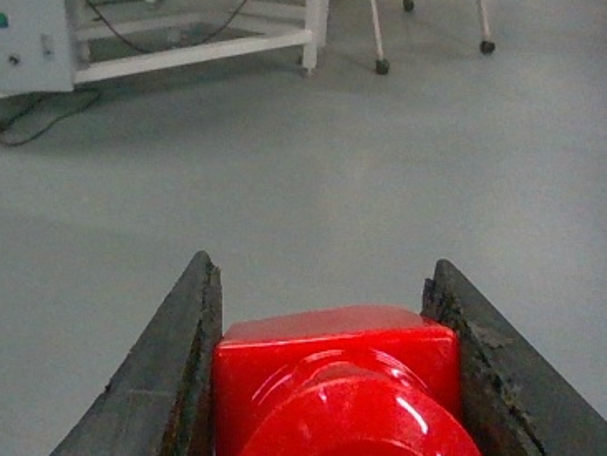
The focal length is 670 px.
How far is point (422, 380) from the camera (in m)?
0.08
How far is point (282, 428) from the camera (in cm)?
6.6
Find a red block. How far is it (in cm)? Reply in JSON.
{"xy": [340, 403], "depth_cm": 7.0}
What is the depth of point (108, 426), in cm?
6.5
